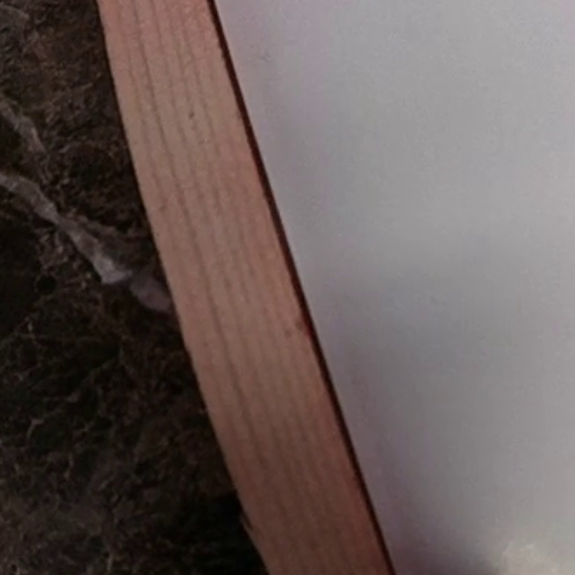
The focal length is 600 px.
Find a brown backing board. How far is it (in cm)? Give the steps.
Pixel: (214, 224)
Edges: (196, 370), (310, 333)
Size in the image = √((310 − 196)² + (370 − 333)²) = 120 px
Real size ≈ 1.5 cm
Depth = focal length × real size / size in the image = 600 × 1.5 / 120 = 7.5 cm
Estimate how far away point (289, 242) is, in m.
0.092
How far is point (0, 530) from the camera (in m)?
0.091
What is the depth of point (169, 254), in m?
0.072
